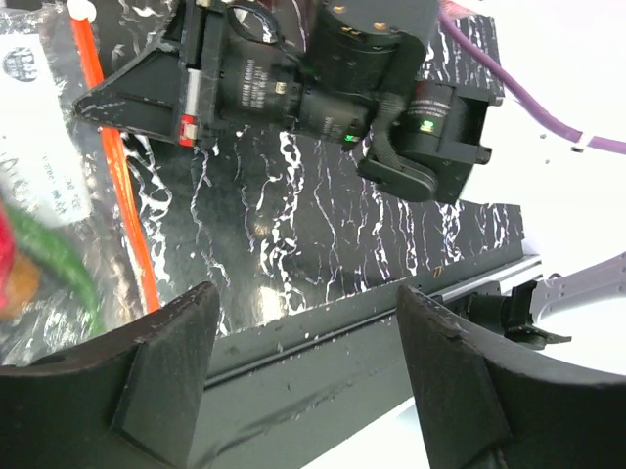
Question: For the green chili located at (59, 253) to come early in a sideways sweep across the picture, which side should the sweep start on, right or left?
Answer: left

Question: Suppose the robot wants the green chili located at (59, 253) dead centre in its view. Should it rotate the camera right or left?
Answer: left

